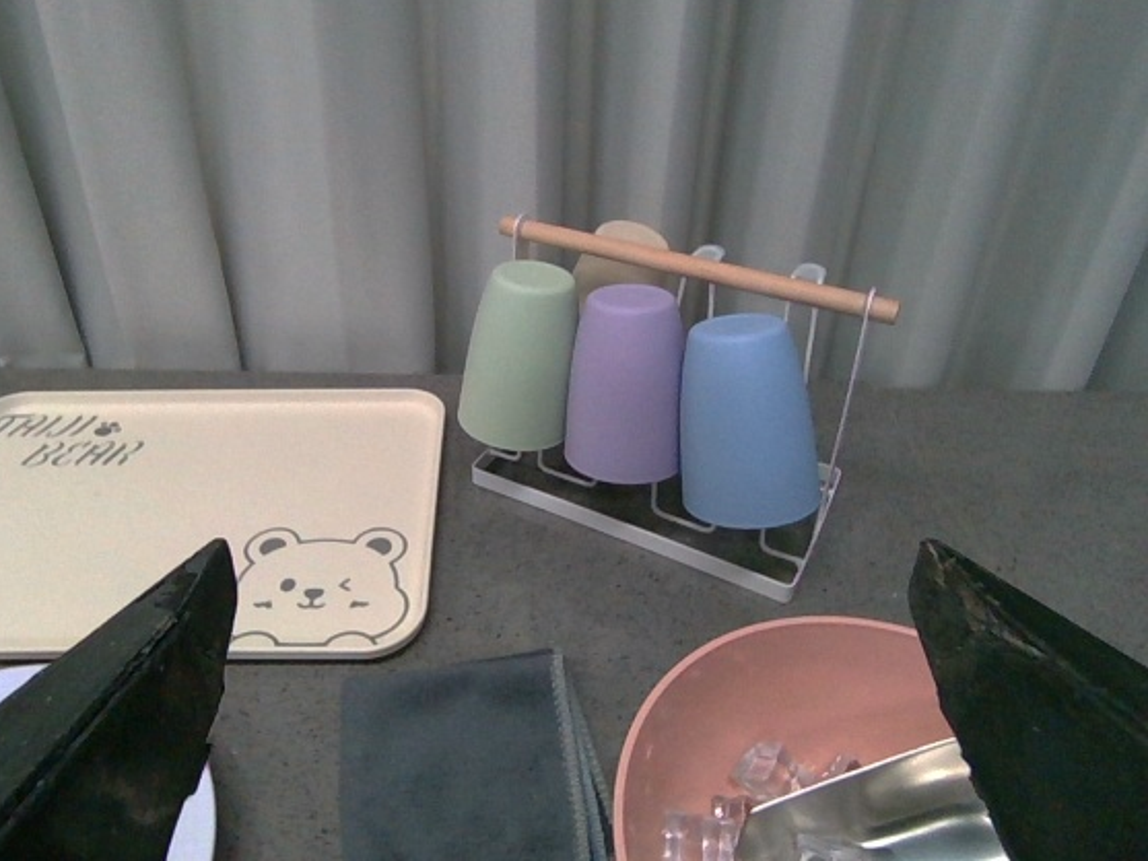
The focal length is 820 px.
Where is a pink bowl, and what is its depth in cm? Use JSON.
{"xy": [825, 686], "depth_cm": 35.8}
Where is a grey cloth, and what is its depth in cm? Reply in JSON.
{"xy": [468, 759], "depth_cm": 39.2}
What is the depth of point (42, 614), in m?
0.489
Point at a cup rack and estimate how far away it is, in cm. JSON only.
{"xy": [765, 561], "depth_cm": 50.6}
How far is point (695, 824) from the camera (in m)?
0.333
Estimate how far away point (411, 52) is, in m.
0.608
